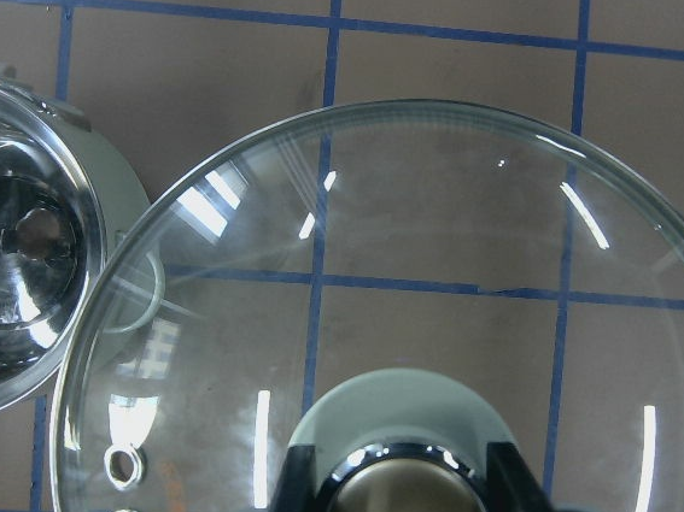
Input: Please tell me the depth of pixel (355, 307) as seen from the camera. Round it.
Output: around 51 centimeters
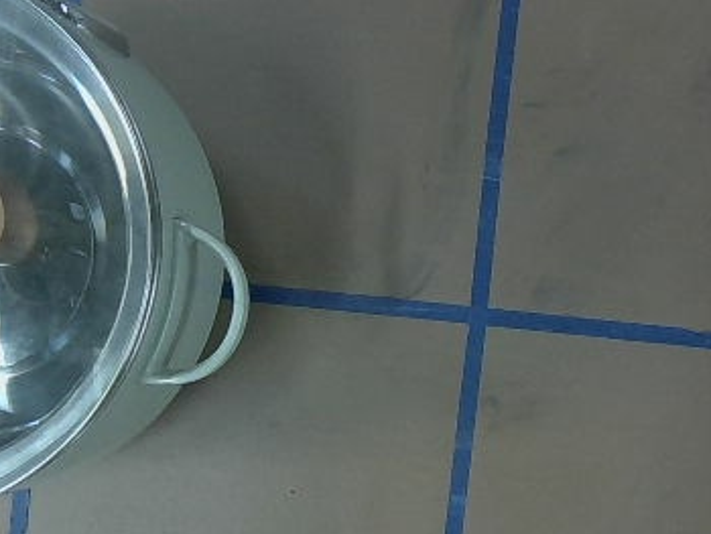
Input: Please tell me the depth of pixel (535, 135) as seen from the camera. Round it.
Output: around 52 centimeters
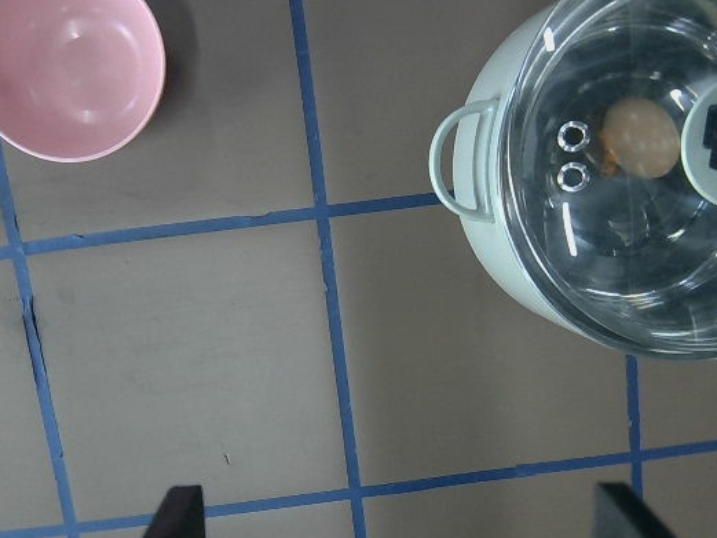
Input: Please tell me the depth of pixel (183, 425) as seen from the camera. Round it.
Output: around 52 centimeters
